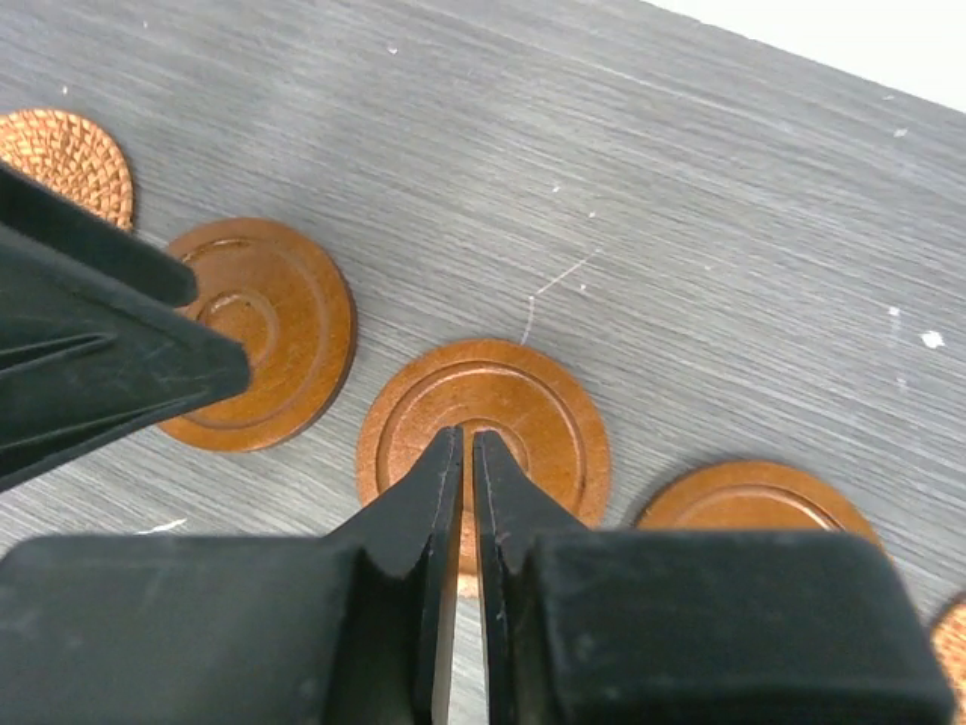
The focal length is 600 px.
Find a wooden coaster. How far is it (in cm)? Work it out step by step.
Location: (273, 293)
Opposite edges: (255, 449), (265, 221)
Size in pixels = √((265 − 255)² + (449 − 221)²) = 228 px
True size ≈ 10.5 cm
Depth = focal length × true size ÷ size in pixels = 600 × 10.5 ÷ 228 = 27.6 cm
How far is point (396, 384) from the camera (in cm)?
26.2
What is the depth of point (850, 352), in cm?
25.8
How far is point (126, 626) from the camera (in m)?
0.03
